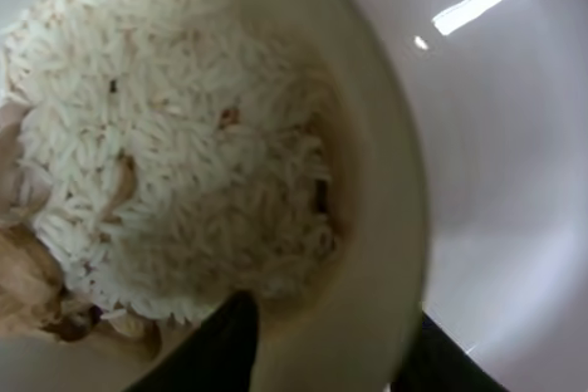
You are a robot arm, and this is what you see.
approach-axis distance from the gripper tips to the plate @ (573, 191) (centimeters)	2.3
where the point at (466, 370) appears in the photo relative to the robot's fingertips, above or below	below
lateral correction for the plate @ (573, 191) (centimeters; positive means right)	+6.7
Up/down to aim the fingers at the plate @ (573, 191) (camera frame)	up
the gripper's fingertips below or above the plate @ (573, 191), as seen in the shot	below
